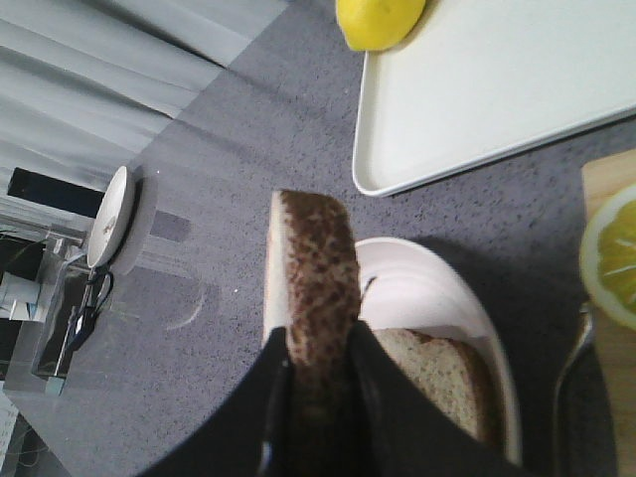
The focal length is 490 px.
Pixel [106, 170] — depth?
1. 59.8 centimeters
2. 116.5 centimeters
2
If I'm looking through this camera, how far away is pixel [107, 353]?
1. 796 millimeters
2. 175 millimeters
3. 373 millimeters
1
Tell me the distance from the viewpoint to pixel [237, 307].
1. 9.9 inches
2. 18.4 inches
2
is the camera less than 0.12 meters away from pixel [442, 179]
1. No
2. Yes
1
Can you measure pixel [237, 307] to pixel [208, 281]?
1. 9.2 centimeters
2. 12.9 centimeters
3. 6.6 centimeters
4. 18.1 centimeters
1
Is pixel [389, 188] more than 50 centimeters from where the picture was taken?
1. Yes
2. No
2
